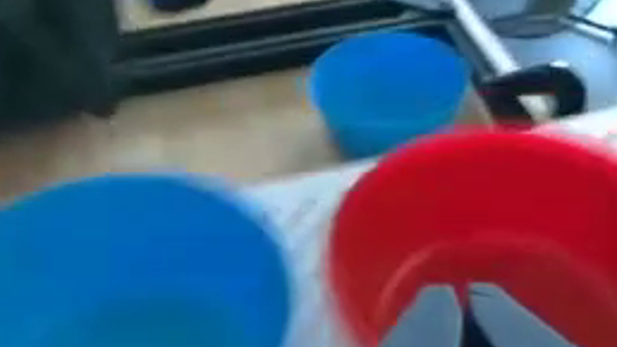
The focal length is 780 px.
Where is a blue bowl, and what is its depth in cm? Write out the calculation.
Pixel: (391, 75)
Endpoints: (322, 114), (458, 57)
Size in pixels = √((458 - 322)² + (114 - 57)²) = 147 px
Actual size ≈ 11.7 cm
Distance from the camera = focal length × actual size / size in pixels = 780 × 11.7 / 147 = 62.1 cm
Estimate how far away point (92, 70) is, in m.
0.322
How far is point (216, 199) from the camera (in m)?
0.253
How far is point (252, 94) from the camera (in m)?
0.631
